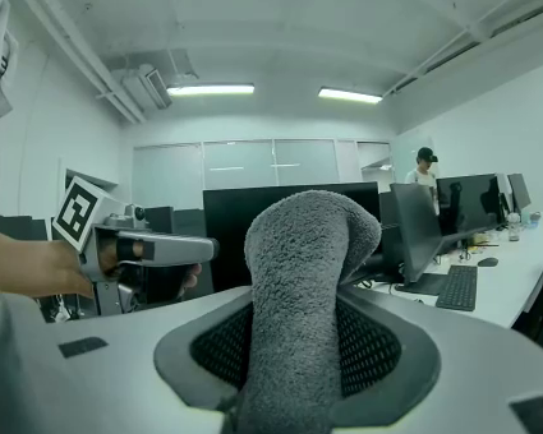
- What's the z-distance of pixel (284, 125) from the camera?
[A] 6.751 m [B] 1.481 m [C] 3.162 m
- C
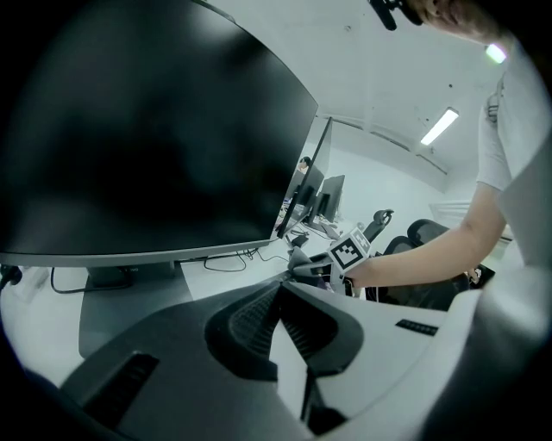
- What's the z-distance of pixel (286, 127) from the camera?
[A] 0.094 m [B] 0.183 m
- B
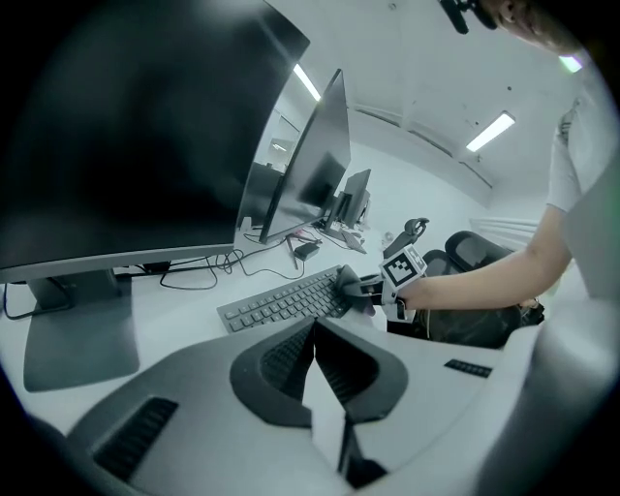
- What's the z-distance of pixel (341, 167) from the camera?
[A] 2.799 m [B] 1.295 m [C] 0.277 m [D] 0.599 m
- D
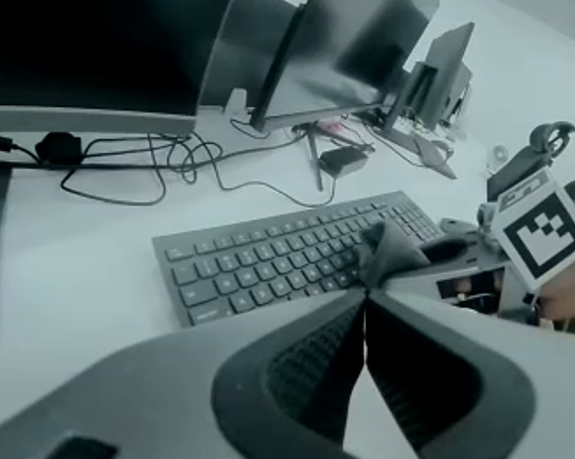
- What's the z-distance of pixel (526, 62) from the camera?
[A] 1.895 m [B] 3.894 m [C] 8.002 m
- A
